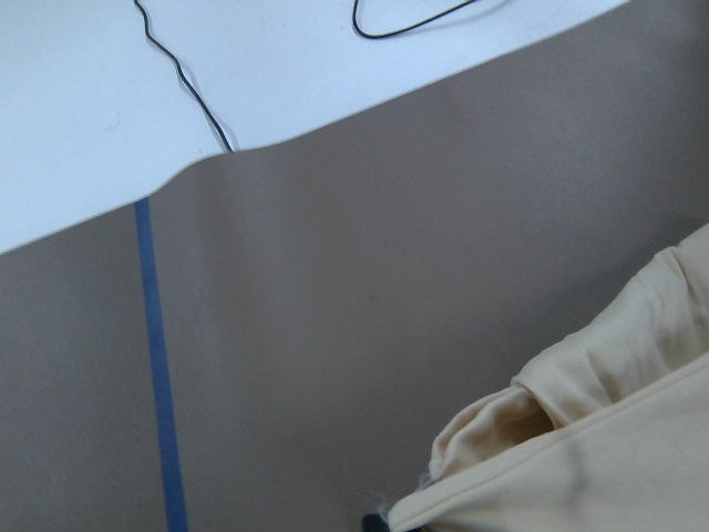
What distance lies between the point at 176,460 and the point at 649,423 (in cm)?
20.9

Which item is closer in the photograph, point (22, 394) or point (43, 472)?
point (43, 472)

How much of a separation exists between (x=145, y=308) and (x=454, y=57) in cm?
33.6

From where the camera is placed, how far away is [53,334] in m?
0.302

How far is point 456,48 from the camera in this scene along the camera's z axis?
1.505 feet

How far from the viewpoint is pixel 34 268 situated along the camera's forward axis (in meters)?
0.325

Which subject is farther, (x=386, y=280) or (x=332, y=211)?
(x=332, y=211)

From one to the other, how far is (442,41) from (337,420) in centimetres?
36.6

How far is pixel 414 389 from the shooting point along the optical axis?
0.242 metres

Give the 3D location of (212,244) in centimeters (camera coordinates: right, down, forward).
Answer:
(-8.4, -1.4, 30.1)

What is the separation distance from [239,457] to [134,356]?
86 millimetres

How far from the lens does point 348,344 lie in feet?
0.846

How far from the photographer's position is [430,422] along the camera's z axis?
9.22 inches

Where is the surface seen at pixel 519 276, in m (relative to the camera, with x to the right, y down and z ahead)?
(0.080, 0.004, 0.252)

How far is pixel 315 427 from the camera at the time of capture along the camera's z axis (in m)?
0.245

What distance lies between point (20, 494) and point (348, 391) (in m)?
0.182

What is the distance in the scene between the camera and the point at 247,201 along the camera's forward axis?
307 mm

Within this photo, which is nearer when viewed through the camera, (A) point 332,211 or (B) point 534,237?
(B) point 534,237

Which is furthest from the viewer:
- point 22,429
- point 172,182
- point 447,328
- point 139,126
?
point 139,126

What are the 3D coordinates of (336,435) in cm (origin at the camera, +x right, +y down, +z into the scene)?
(-0.9, 7.8, 24.1)

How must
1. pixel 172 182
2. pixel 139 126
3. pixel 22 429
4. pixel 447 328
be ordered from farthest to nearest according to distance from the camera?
pixel 139 126
pixel 172 182
pixel 22 429
pixel 447 328

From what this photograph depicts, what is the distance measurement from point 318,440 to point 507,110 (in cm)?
20.6

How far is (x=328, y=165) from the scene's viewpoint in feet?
1.001
